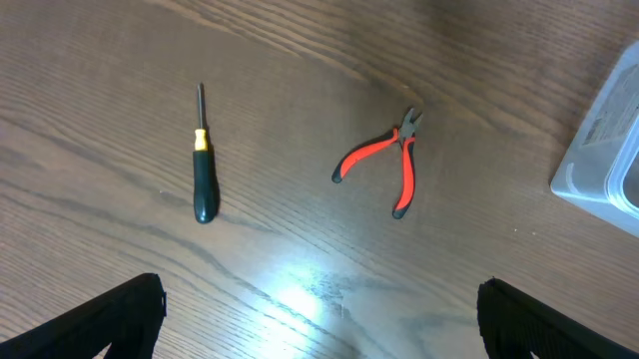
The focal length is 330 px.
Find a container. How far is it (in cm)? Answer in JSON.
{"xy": [595, 180], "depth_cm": 24.7}
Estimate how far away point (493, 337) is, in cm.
8.7
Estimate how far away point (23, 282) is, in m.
0.38
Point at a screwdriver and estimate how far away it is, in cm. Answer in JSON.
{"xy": [205, 180], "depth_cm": 33.8}
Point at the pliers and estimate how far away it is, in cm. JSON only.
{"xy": [400, 135], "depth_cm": 32.8}
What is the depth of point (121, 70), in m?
0.37
